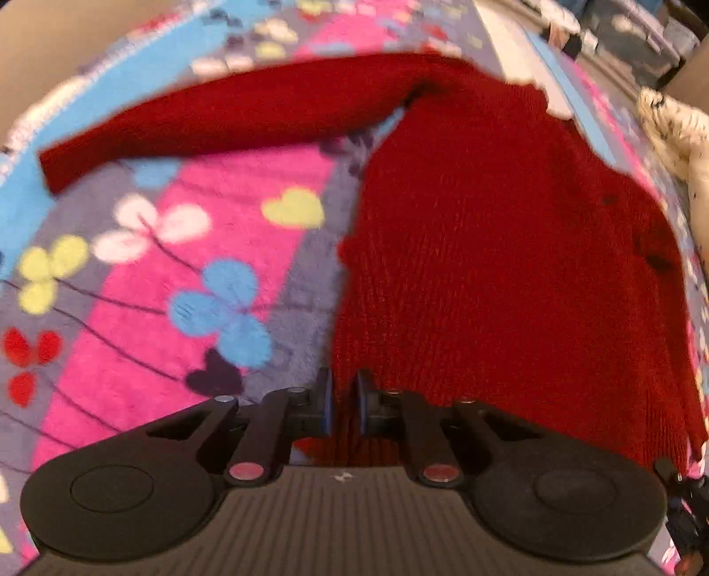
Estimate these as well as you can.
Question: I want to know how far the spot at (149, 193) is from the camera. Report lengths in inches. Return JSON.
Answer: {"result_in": 8.6}

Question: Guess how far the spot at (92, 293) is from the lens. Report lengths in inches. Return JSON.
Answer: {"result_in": 7.1}

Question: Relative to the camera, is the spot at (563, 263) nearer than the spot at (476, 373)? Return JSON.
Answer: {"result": false}

